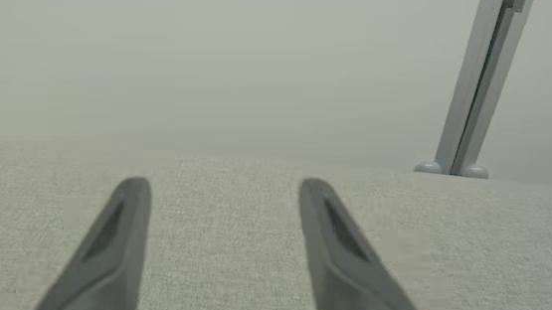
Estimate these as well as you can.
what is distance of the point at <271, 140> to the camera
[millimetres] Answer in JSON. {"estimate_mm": 768}
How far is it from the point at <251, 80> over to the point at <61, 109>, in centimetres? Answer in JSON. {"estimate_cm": 30.9}
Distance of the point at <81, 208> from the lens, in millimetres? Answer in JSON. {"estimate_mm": 347}
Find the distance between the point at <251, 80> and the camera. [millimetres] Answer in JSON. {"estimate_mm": 726}
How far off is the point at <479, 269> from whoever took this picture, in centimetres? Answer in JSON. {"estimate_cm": 32.0}
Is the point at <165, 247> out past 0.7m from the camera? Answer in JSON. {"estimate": false}
